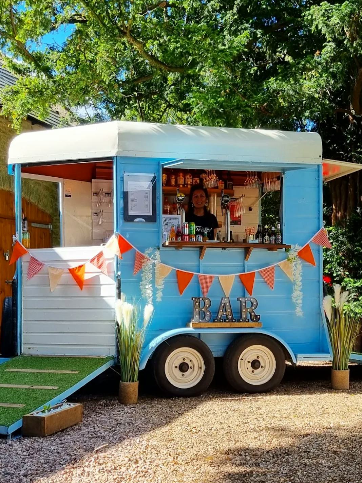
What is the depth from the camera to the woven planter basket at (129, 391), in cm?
689.5
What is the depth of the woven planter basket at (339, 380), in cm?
770.7
